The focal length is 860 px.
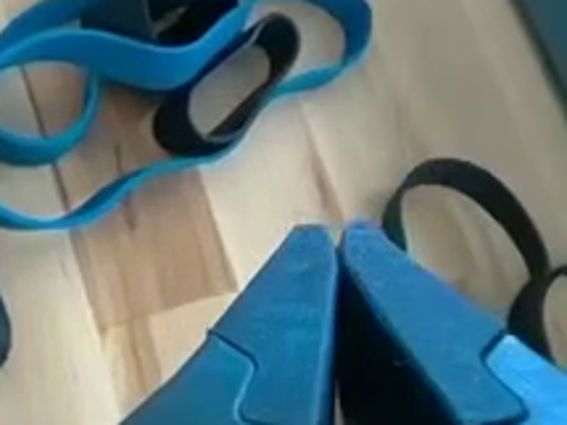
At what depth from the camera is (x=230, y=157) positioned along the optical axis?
264 millimetres

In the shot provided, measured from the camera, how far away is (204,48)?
9.38 inches

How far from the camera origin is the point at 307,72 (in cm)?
27.0

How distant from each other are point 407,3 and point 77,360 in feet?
0.594

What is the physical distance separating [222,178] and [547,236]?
0.127m

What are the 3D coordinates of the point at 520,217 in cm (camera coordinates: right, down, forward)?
(7.8, 0.1, 28.6)

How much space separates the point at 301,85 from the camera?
10.93 inches

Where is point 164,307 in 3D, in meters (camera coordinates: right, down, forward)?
(-0.033, 0.026, 0.240)

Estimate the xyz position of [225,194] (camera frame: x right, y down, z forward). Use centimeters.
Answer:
(-1.8, -0.6, 25.9)

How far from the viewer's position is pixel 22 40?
9.16 inches

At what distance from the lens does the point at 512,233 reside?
289 millimetres

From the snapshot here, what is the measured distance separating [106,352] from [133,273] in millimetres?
23

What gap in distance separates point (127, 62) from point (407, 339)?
0.554 ft

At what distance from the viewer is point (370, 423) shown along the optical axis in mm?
86

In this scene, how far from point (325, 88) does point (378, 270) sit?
20.6cm

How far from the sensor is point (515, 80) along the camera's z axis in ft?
1.093

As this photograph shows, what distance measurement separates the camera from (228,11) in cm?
24.9

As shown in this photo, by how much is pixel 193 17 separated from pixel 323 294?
0.563 feet
